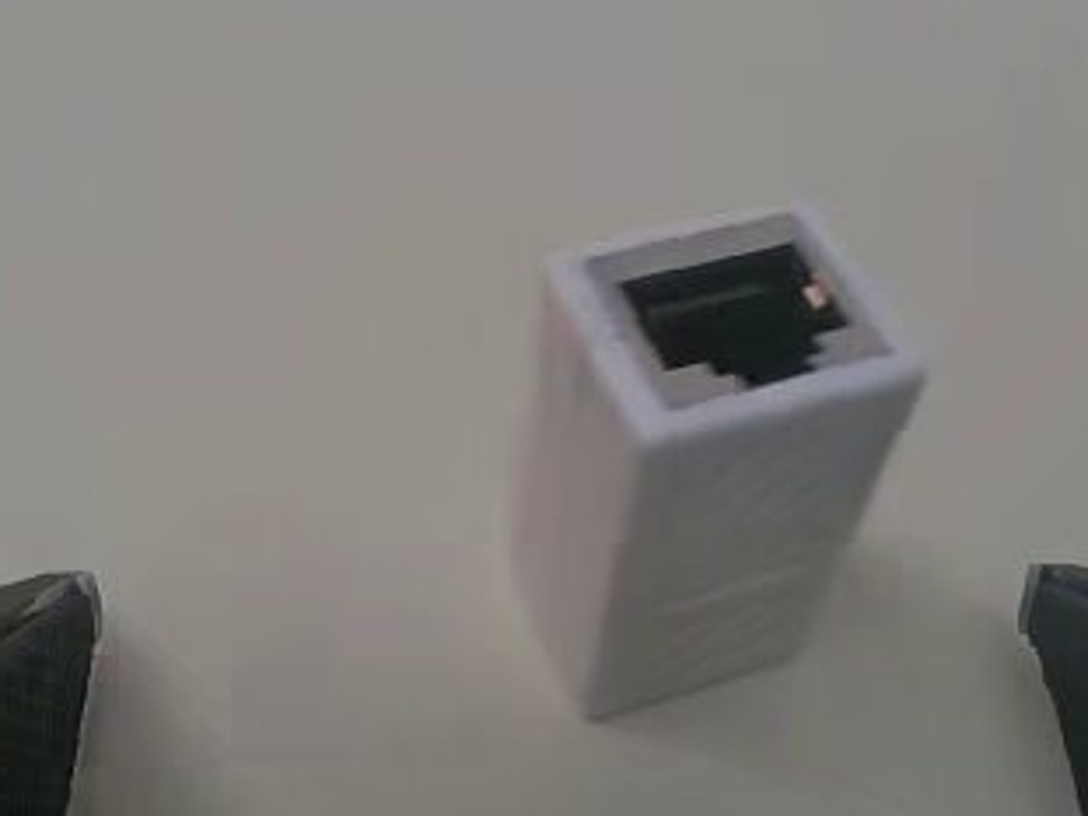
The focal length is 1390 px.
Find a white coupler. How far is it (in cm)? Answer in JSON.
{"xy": [708, 453], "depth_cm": 8.1}
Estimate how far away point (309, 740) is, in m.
0.10
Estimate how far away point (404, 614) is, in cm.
10.6
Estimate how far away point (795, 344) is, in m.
0.09
